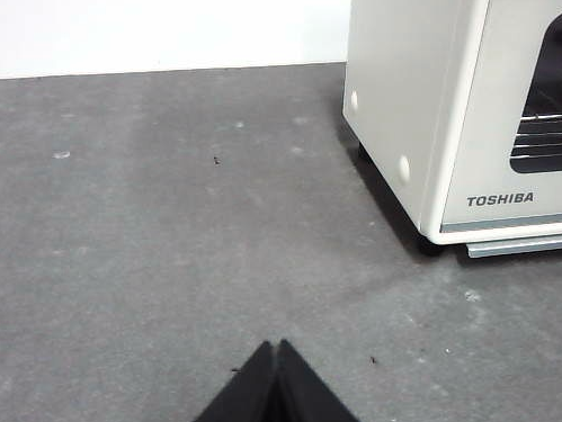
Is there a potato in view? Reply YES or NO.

NO

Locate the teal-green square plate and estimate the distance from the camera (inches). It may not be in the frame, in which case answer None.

None

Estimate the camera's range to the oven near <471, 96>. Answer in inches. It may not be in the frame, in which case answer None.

approx. 10.7 in

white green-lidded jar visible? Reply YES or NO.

NO

